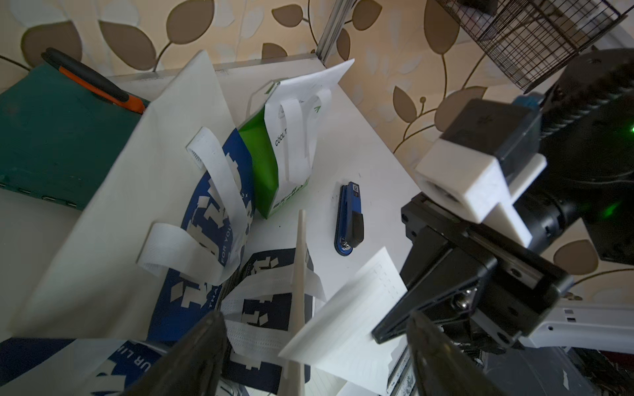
[request] In order to align with the blue stapler at (348, 233), should the arm translate left or right? Format: JSON
[reply] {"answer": "right"}
[request] What is the forward (approach-axis) distance from the jaw tips to the blue stapler at (348, 233)? (in cm) Format: JSON
[reply] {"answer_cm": 29.5}
